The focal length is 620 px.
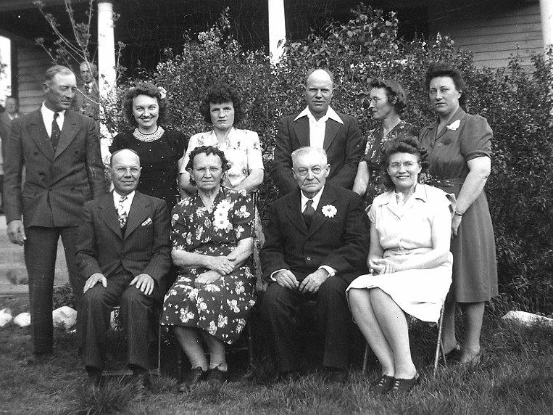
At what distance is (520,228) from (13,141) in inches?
166

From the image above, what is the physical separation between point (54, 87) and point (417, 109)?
3.00 metres

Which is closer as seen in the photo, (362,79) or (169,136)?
(169,136)

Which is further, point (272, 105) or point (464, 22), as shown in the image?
point (464, 22)

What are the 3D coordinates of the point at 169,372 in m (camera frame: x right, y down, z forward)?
(-0.74, 1.14, 4.32)

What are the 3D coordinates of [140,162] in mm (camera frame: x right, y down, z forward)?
(-1012, -333, 4656)

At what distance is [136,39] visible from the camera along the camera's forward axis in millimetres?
9257

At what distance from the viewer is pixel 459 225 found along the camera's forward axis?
4063mm

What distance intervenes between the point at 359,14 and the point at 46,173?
125 inches

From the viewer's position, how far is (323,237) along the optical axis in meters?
4.17

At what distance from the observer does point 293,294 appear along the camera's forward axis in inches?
160

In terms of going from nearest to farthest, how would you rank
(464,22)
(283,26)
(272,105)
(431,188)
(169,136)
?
(431,188), (169,136), (272,105), (283,26), (464,22)

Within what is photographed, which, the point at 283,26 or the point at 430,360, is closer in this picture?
the point at 430,360

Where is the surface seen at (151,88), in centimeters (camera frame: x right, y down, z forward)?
(-93, -88, 466)

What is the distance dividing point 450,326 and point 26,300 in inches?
141

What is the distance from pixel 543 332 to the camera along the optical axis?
4527 mm

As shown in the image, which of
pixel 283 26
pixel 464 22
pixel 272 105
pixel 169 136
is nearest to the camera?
pixel 169 136

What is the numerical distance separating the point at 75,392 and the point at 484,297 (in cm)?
265

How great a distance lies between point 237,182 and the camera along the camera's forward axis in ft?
15.5

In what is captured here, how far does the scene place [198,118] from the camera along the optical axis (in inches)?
226

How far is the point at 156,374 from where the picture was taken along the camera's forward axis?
4075mm

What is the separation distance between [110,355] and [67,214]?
1.09 meters

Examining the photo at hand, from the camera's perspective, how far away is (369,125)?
5617mm
